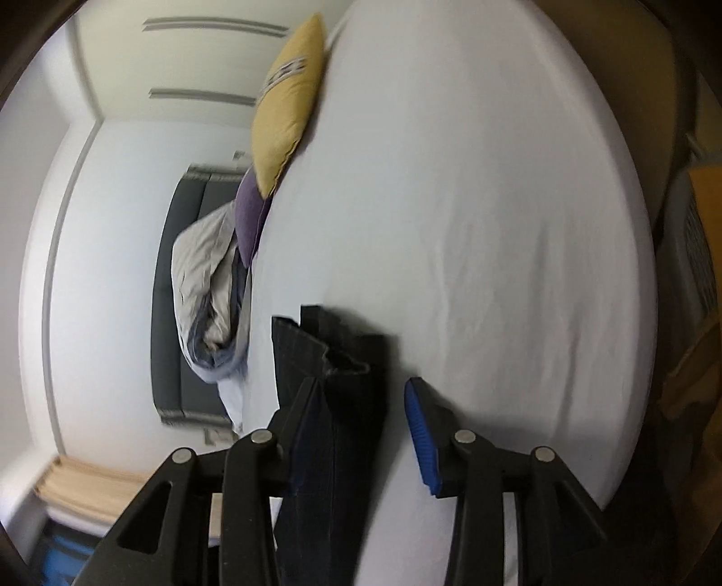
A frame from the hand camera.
depth of the bundled duvet at (208,288)
(A) 50 centimetres (B) 105 centimetres
-> B
How far into the scene is the spot at (223,218), counting from the camera?
(A) 29 centimetres (B) 57 centimetres (C) 115 centimetres (D) 229 centimetres
-> C
If I'm looking through this camera, how far away is the spot at (252,223)?
(A) 61 centimetres (B) 89 centimetres
-> B
what is distance of the spot at (239,261) to the camera
(A) 62 centimetres (B) 204 centimetres (C) 112 centimetres
-> C
I want to know how far the spot at (175,387) is from the camera.
(A) 45 centimetres (B) 173 centimetres (C) 88 centimetres
-> B
Of the spot at (179,201) and the spot at (201,290), which sits deeper in the scene?
(A) the spot at (201,290) (B) the spot at (179,201)
-> B
how far away is the spot at (220,110) from the camera in this shot
(A) 173 centimetres (B) 422 centimetres (C) 270 centimetres
-> A
